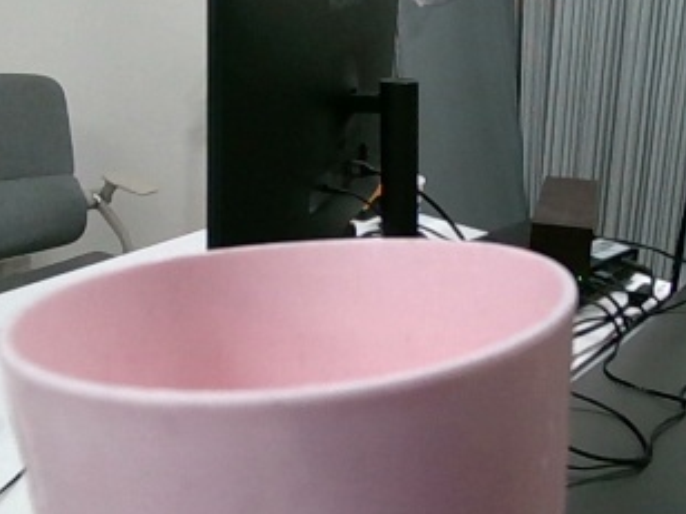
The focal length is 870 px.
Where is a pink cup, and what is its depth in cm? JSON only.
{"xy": [292, 448], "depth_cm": 8.2}
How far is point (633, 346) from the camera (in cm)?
105.3
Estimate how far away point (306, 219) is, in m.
0.893
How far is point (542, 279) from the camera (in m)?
0.122
